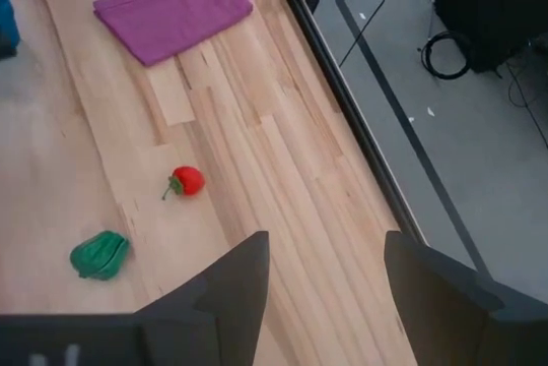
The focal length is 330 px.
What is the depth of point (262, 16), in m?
0.597
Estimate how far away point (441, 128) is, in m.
1.953
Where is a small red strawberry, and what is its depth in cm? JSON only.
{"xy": [187, 178], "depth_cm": 42.4}
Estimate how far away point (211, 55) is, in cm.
53.2
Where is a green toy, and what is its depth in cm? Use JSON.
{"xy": [96, 257], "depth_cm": 35.3}
